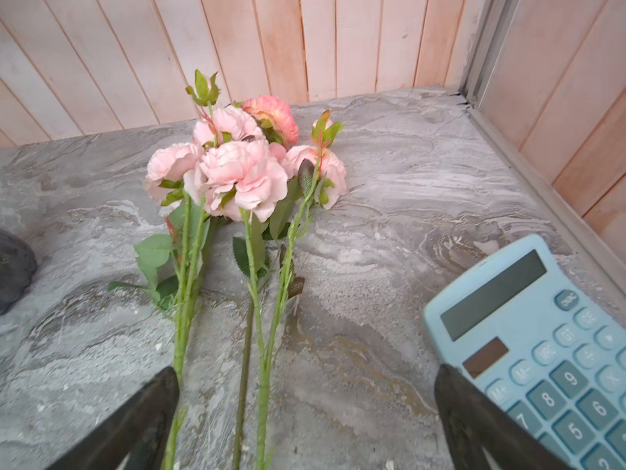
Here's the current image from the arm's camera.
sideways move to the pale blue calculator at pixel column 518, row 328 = 14.6cm to the right
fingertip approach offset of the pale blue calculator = 7.5cm
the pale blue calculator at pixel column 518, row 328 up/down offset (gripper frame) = 5.1cm down
